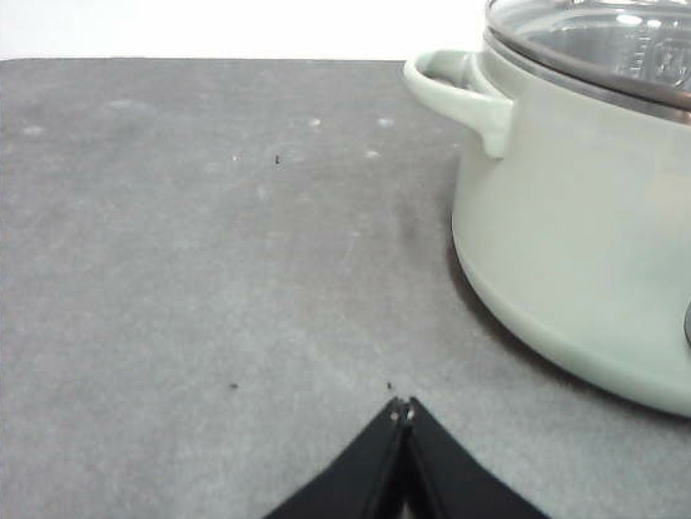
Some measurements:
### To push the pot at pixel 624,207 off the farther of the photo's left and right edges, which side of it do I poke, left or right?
right

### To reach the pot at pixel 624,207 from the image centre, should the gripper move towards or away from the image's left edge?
away from

